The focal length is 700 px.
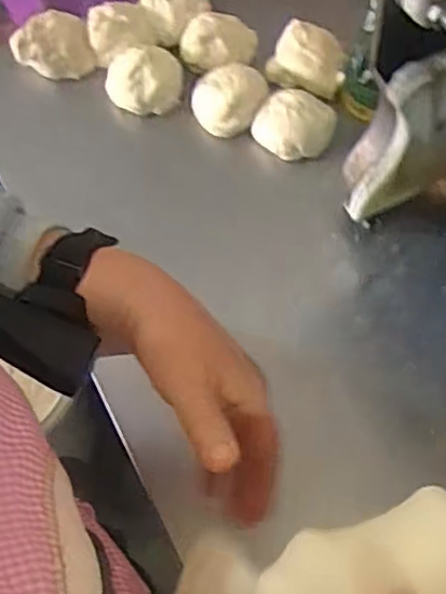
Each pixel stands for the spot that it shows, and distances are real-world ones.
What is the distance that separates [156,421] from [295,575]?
33.6 centimetres

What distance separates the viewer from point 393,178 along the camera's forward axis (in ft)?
2.045

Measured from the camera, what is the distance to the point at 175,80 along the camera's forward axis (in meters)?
0.724

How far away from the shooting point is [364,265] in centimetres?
65.4

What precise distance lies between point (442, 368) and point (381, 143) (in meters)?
0.199

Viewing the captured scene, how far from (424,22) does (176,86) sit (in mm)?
315

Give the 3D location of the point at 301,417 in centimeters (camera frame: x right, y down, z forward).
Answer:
(7.0, 10.6, 61.1)

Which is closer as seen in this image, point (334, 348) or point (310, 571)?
point (310, 571)

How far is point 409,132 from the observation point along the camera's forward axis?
56.3 cm

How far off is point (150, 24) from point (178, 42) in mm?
31

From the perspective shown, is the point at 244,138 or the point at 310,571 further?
the point at 244,138

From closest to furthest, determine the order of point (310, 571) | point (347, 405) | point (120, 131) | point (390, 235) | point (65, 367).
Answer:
1. point (310, 571)
2. point (65, 367)
3. point (347, 405)
4. point (390, 235)
5. point (120, 131)

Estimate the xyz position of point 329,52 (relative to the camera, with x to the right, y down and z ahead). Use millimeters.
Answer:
(105, -236, 722)

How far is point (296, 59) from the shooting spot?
29.03 inches

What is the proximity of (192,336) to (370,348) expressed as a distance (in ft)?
0.956

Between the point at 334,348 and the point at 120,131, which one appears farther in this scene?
the point at 120,131

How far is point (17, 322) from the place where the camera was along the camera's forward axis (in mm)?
382

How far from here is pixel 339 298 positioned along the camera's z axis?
2.143 feet

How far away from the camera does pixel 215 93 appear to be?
28.01 inches

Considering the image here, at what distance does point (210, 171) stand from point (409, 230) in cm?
20.8

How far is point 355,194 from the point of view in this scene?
629 millimetres

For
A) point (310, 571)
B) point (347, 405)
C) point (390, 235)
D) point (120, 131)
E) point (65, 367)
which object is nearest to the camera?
point (310, 571)

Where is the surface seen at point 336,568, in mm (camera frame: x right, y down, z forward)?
(43, 104, 258)
